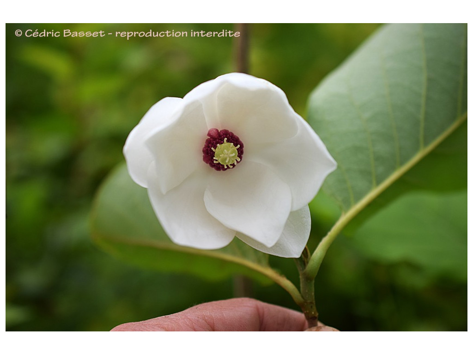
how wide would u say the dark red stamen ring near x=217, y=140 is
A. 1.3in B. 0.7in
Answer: B
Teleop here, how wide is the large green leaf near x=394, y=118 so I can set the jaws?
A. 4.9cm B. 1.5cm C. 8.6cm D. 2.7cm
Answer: C
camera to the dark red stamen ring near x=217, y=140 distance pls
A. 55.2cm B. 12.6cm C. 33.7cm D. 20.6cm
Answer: C
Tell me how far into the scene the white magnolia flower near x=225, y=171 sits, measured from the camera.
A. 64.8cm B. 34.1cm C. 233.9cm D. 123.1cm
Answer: B
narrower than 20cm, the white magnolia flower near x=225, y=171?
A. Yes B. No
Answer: A
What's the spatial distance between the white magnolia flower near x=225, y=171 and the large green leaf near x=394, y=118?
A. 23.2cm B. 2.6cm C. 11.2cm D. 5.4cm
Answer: C
